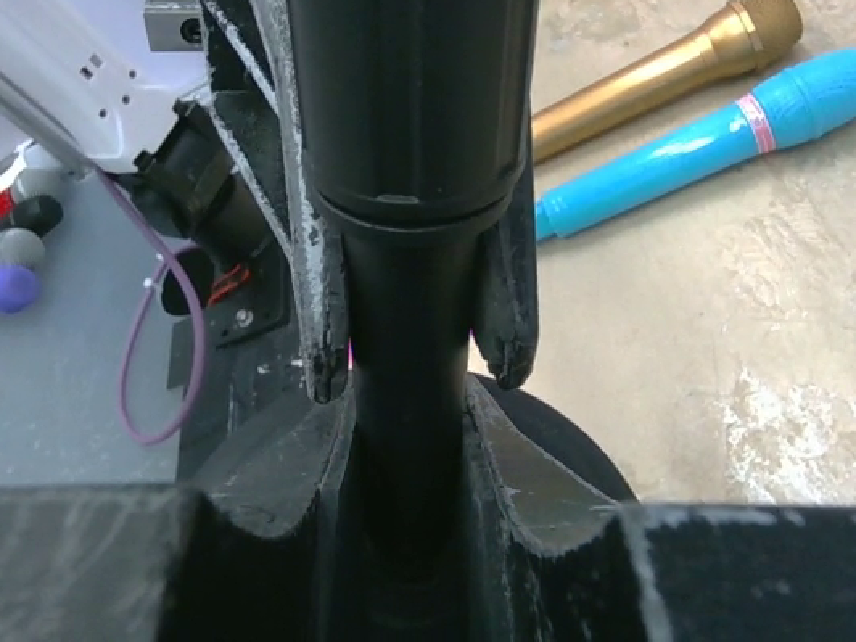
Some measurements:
Operator: Swinging the camera left or right: which one points it more at the gold microphone at x=747, y=34?
Robot: right
Operator: Suppose the gold microphone at x=747, y=34 gets bumped leftward in the photo. Does that move it toward the centre?
Robot: yes
